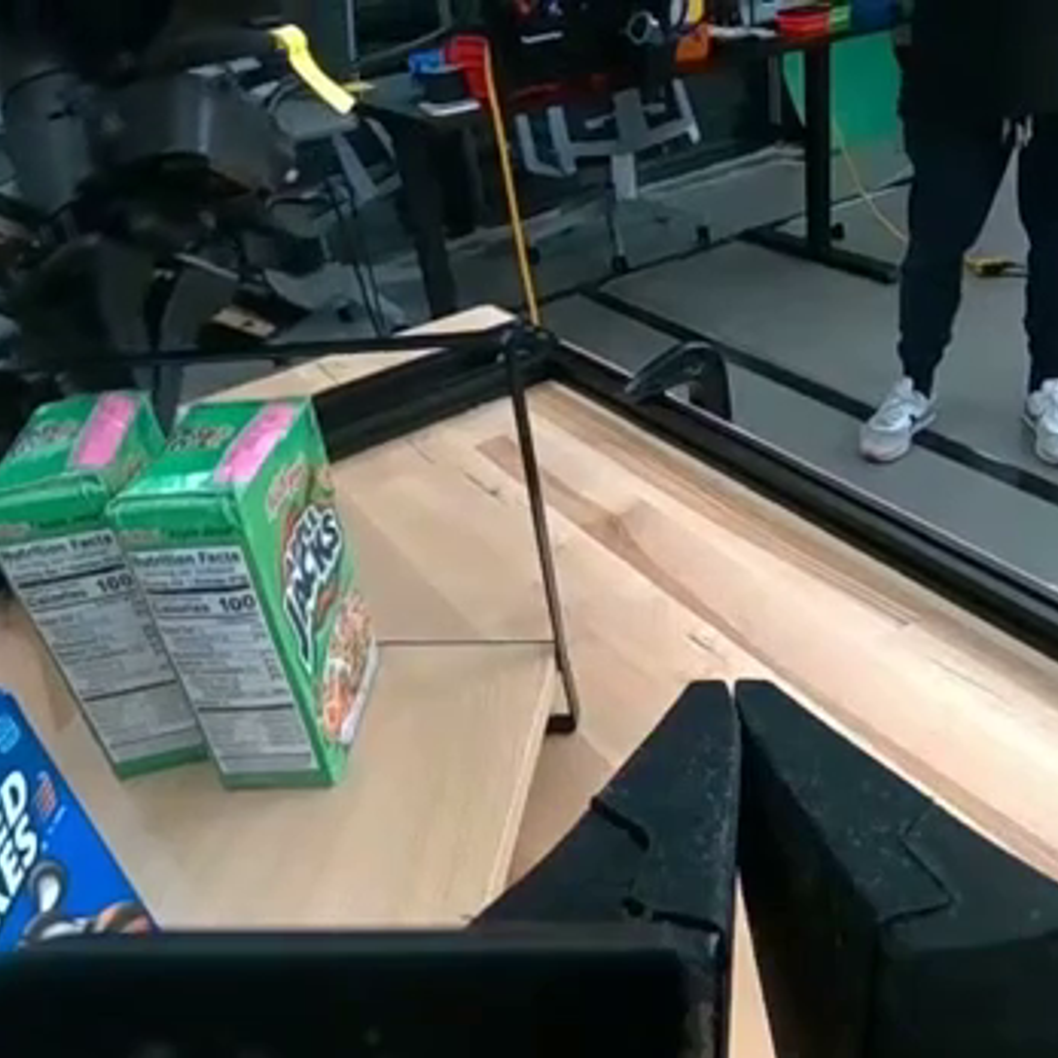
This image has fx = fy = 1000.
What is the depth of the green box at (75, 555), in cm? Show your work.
True size ≈ 12.4 cm
Edges: (55, 403), (102, 744)
Size in pixels = sqrt((102 - 55)^2 + (744 - 403)^2) = 344 px
Distance from the camera = focal length * true size / size in pixels = 1000 * 12.4 / 344 = 36.0 cm
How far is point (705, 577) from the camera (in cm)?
52.0
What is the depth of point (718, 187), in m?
4.16
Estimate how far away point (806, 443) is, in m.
2.34
